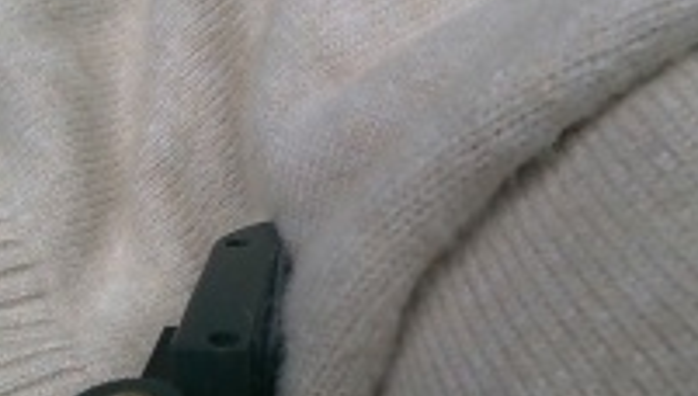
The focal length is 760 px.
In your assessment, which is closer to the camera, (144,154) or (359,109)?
(359,109)

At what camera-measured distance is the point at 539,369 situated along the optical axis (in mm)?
68

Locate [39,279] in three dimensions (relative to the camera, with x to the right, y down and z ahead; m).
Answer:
(-0.058, 0.015, 0.141)

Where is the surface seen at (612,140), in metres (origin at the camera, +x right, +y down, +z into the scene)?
(0.026, -0.006, 0.075)

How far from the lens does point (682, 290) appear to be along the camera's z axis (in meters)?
0.064

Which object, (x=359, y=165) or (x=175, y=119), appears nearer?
(x=359, y=165)

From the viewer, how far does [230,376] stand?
7.9 centimetres

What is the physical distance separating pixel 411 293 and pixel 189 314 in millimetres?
25

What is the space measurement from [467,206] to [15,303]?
9.6 cm

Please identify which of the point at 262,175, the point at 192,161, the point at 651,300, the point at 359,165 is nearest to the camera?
the point at 651,300

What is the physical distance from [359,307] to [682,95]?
0.038 metres

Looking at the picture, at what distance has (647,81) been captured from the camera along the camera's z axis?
3.00 inches

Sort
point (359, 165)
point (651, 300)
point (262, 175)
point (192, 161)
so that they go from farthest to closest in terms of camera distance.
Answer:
1. point (192, 161)
2. point (262, 175)
3. point (359, 165)
4. point (651, 300)

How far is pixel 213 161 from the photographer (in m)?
0.141

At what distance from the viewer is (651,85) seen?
76mm

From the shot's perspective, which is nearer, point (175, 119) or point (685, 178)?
point (685, 178)

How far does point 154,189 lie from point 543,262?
0.090 meters

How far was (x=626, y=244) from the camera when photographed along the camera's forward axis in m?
0.069

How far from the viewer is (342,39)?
125 mm

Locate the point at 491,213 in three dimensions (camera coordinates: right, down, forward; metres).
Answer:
(0.015, 0.002, 0.080)

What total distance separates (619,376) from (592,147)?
24 mm

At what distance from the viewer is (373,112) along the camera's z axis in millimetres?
97
